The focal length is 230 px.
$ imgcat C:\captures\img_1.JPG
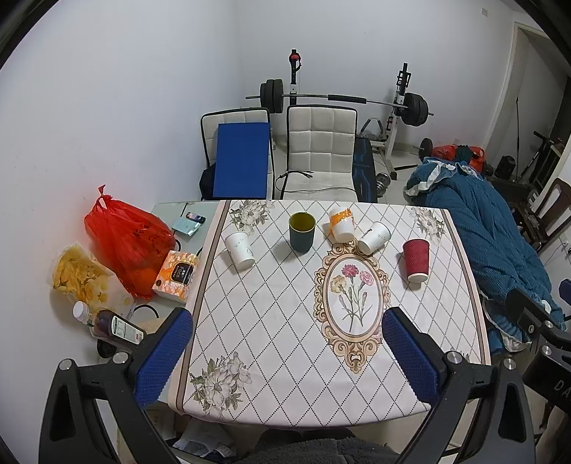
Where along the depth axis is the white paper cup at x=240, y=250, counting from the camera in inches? 24 in
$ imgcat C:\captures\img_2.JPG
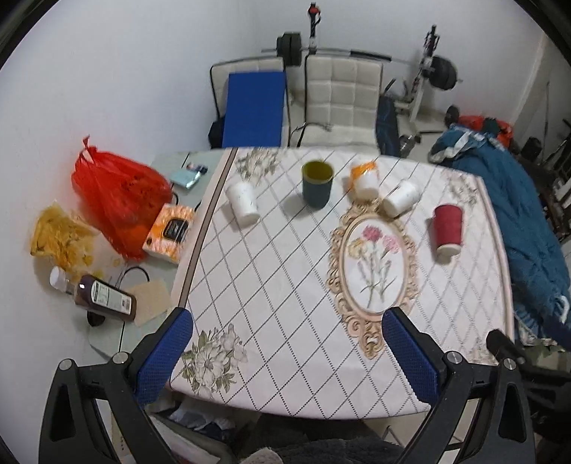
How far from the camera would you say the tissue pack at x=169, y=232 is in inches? 19 in
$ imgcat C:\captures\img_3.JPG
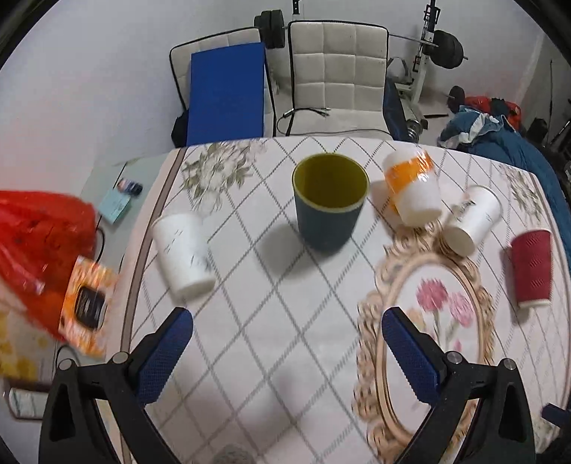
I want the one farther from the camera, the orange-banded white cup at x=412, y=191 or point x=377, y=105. Point x=377, y=105
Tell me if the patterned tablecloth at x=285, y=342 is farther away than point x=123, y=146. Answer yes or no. No
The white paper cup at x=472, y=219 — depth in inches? 9 in
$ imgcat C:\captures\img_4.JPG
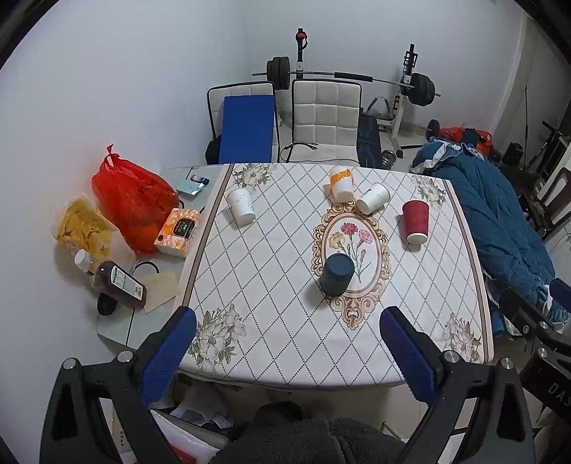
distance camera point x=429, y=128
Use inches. 82 in
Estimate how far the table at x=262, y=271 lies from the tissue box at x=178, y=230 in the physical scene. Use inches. 10 in
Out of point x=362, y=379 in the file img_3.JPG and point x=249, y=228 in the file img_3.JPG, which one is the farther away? Point x=249, y=228 in the file img_3.JPG
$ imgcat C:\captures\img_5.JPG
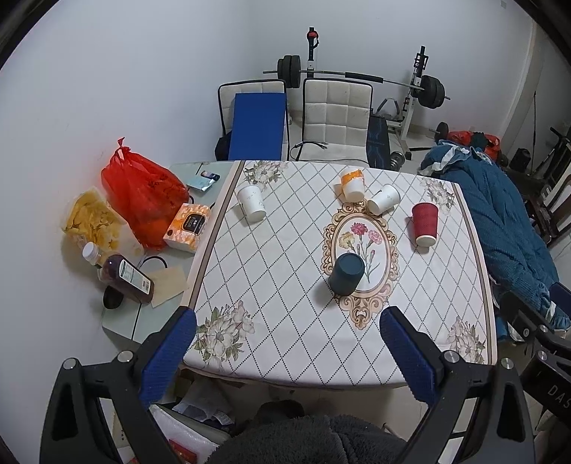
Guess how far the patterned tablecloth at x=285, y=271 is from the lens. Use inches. 22 in
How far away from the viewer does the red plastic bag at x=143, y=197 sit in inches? 22 in
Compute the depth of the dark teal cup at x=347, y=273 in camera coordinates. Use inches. 18 in
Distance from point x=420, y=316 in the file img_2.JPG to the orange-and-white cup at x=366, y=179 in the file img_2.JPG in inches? 13 in
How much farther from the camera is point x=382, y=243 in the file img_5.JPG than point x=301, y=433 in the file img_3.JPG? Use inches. 16 in
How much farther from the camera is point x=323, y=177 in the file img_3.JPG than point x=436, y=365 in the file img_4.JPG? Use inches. 7 in
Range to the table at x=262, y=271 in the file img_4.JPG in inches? 23 in
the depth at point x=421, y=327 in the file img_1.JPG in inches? 20 in
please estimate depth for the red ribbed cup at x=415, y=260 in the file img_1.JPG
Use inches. 22 in
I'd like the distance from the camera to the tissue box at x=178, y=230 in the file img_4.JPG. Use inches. 23 in
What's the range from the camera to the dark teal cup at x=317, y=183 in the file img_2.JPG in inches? 19 in
